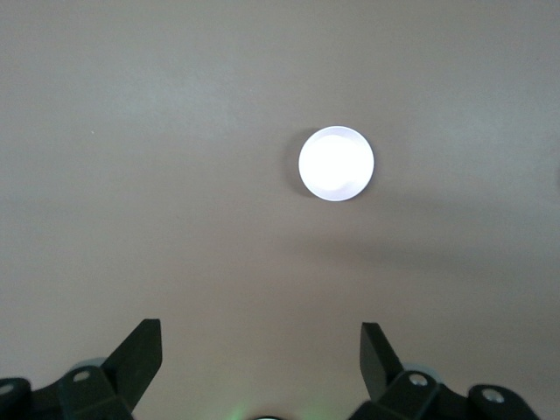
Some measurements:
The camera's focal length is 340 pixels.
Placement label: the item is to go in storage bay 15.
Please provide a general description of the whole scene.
The photo shows a plain, greyish surface with a single round white object on it, which casts soft shadows to its sides. Two black gripper fingers enter from the lower left and lower right corners. A faint green glow and a small dark shape are visible at the bottom edge between them.

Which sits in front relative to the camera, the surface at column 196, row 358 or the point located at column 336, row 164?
Measured from the camera, the closer of the surface at column 196, row 358 and the point located at column 336, row 164 is the point located at column 336, row 164.

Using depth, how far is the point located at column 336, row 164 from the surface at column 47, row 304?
A straight line from the point located at column 336, row 164 to the surface at column 47, row 304 would be 619 mm long.

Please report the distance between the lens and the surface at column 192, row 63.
By my estimate, the surface at column 192, row 63 is 565 mm from the camera.

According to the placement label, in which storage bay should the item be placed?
Storage bay 15

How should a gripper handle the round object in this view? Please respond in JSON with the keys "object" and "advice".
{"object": "round white object", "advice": "Centre the fingers on opposite sides of it, close slowly and use light force, as its material and weight are not evident."}

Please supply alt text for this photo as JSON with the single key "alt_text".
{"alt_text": "A round white object on a plain greyish surface, with two black gripper fingers at the lower corners."}

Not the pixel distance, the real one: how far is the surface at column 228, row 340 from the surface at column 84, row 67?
The surface at column 84, row 67 lies at a distance from the surface at column 228, row 340 of about 557 mm.

